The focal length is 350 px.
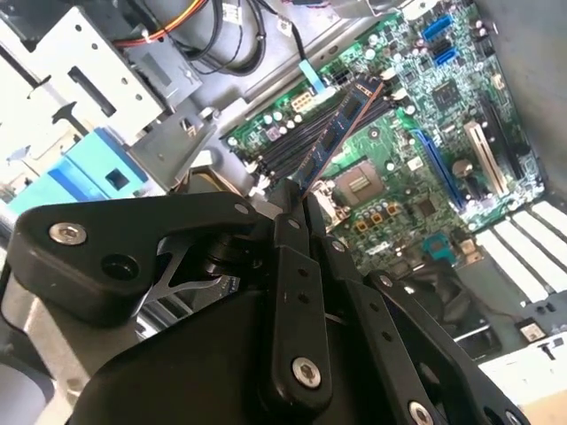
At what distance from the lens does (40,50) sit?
17.7cm

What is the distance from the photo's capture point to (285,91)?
33.1 cm

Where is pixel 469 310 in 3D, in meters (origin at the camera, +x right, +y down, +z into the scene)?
(0.156, 0.082, 0.291)

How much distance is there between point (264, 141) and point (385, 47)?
5.41 inches

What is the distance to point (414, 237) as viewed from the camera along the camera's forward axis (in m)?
0.399

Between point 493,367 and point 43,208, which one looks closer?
point 43,208

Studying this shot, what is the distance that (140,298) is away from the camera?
2.69 inches

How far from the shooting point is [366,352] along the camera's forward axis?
0.076 metres

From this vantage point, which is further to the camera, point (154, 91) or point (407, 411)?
point (154, 91)

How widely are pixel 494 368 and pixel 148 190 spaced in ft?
0.930

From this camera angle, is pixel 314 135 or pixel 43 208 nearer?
pixel 43 208

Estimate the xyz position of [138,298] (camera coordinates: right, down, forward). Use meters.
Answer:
(-0.028, 0.017, 0.068)

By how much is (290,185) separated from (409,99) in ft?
0.684

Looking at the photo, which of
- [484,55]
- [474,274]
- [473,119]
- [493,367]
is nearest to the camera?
[493,367]

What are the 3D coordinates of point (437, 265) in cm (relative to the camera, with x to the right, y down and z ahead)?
(15.4, 5.3, 34.7)

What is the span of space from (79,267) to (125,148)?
156 millimetres

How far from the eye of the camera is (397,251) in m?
0.408

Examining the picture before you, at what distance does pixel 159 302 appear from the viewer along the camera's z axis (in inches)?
10.47

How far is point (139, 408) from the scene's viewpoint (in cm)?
5.2

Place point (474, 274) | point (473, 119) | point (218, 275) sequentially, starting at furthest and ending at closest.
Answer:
1. point (474, 274)
2. point (473, 119)
3. point (218, 275)

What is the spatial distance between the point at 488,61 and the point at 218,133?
258 mm

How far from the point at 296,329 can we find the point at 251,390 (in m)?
0.014

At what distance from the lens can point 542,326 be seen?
27.4 cm
